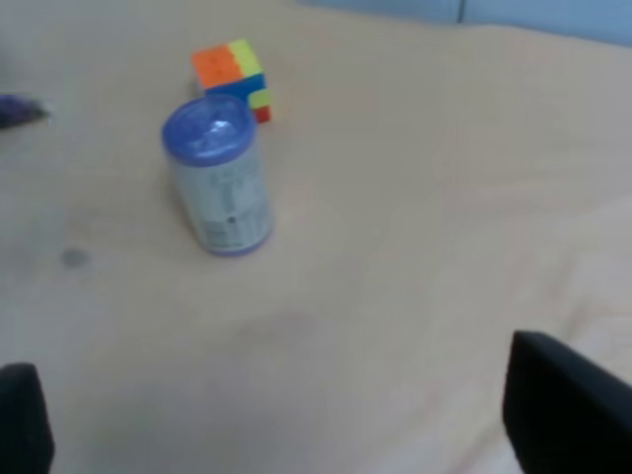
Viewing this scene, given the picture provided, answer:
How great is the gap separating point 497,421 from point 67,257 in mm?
348

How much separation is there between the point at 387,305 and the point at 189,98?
1.018 ft

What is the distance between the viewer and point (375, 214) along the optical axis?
0.49 metres

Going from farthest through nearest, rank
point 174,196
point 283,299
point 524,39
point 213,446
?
point 524,39
point 174,196
point 283,299
point 213,446

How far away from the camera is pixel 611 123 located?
1.776 feet

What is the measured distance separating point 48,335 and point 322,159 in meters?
0.26

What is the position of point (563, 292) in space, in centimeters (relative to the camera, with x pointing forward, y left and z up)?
(43.8, -17.3, -3.1)

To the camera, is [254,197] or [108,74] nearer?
[254,197]

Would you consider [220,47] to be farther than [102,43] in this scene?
No

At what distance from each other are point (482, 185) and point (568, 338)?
15.0 cm

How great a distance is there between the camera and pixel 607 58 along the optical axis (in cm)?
59.6

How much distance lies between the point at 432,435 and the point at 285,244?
0.608 ft

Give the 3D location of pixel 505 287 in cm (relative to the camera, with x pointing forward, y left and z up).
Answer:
(44.4, -13.4, -2.8)

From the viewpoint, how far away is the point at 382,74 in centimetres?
60.6

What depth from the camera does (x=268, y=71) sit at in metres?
0.62

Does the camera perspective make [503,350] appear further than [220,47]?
No

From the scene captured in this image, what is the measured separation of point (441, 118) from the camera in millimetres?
560

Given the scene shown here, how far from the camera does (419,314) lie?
43.5 cm

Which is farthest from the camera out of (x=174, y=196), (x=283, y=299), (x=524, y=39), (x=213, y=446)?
(x=524, y=39)

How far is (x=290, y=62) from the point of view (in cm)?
62.8

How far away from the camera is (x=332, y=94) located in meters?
0.59

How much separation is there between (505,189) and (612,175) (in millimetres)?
89

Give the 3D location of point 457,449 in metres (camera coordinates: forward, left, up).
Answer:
(0.374, -0.083, -0.123)
